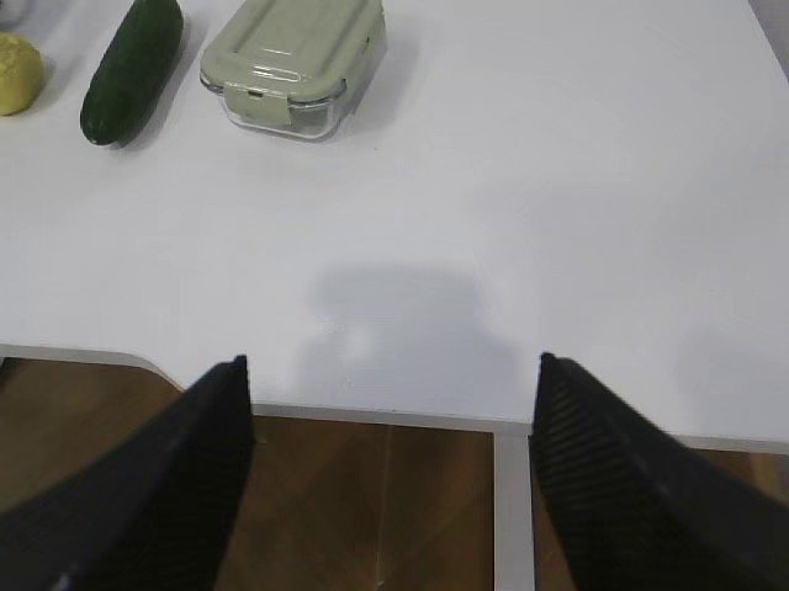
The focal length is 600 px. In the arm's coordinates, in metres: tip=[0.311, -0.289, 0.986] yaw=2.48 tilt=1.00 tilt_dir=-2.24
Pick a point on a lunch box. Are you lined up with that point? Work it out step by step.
Lunch box: pixel (294, 63)
Spot straight below the gripper: (375, 552)
Offset right in the picture ≈ -0.056 m
Offset up in the picture ≈ 0.293 m
Picture right, in the arm's axes = (cos(yaw), sin(yaw)) = (cos(2.48), sin(2.48)) = (-0.789, 0.614)
Picture up, in the arm's axes = (-sin(yaw), cos(yaw)) = (-0.614, -0.789)
Move = offset right × picture right + offset up × picture up = -0.056 × (-0.789, 0.614) + 0.293 × (-0.614, -0.789) = (-0.136, -0.266) m
Goal = tip + move = (0.311, -0.289) + (-0.136, -0.266) = (0.175, -0.555) m
Length of the move = √((-0.136)² + (-0.266)²) = 0.299 m
Lined up (within 0.02 m)? 0.299 ≥ 0.02, so no
